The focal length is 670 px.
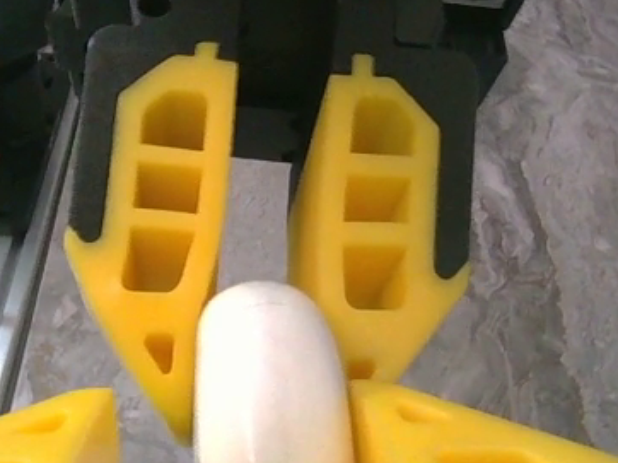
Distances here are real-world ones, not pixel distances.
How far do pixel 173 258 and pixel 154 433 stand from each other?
258mm

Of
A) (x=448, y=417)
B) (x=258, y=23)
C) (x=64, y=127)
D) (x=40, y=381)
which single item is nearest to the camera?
(x=448, y=417)

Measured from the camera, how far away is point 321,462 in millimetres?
83

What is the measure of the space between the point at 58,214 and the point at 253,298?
37.6 centimetres

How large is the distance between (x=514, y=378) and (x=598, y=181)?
0.195 meters

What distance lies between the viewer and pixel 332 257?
0.361ft

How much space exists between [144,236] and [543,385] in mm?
335

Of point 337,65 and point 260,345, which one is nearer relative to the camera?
point 260,345

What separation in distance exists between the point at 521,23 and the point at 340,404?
2.148 feet

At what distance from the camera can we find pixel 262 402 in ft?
0.273

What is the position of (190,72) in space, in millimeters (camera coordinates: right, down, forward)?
(-20, -27, 110)

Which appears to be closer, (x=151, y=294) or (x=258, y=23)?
(x=151, y=294)

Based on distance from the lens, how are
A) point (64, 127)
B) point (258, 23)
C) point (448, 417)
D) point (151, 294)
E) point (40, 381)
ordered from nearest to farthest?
1. point (448, 417)
2. point (151, 294)
3. point (258, 23)
4. point (40, 381)
5. point (64, 127)

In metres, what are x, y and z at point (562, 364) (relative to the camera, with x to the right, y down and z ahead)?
(0.141, 0.074, 0.404)

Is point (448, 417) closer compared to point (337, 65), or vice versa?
point (448, 417)

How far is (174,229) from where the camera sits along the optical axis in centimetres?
10.7

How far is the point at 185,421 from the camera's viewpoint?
10.4 cm

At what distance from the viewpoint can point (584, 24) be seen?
2.214ft

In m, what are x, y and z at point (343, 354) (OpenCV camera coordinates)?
(0.005, 0.019, 0.108)

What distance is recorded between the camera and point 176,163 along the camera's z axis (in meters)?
0.108

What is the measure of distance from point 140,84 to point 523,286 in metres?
0.371

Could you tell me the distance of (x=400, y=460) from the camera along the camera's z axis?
0.073 meters

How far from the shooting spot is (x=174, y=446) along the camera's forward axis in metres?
0.340
